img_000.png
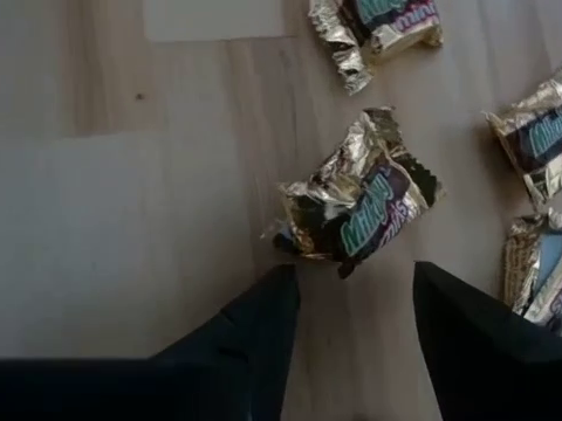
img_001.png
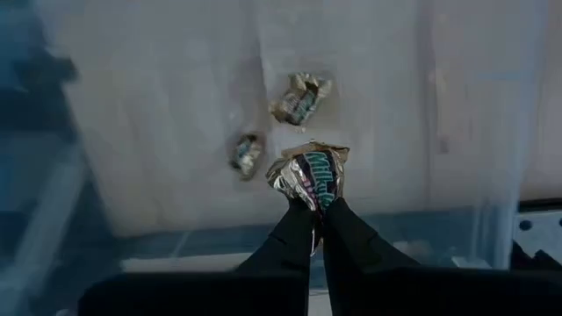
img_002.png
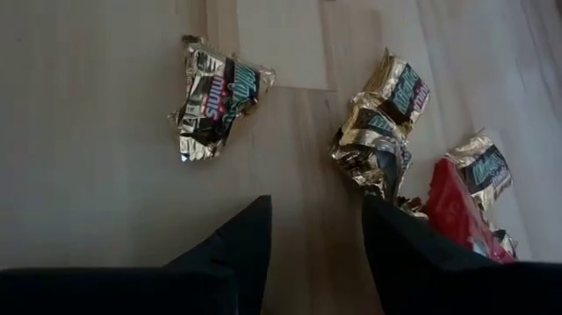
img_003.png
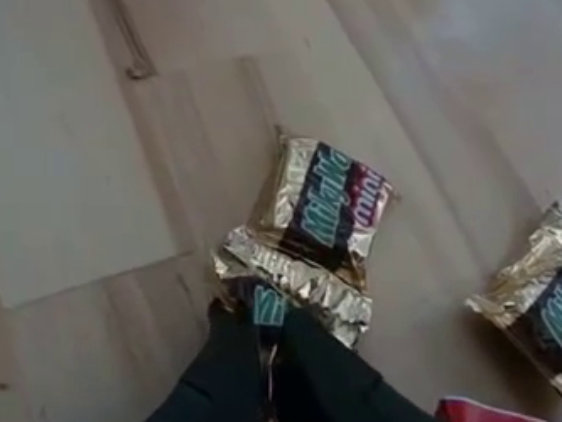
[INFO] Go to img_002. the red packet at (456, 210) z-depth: 9.2 cm
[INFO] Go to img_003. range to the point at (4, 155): 12.7 cm
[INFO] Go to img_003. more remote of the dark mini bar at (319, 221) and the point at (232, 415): the dark mini bar at (319, 221)
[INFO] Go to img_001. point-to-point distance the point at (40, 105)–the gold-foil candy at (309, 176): 31.0 cm
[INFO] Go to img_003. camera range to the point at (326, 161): 13.2 cm
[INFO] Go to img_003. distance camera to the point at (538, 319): 12.8 cm
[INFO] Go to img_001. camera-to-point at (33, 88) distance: 27.5 cm
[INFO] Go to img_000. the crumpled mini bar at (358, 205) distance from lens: 9.7 cm
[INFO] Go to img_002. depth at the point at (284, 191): 11.5 cm
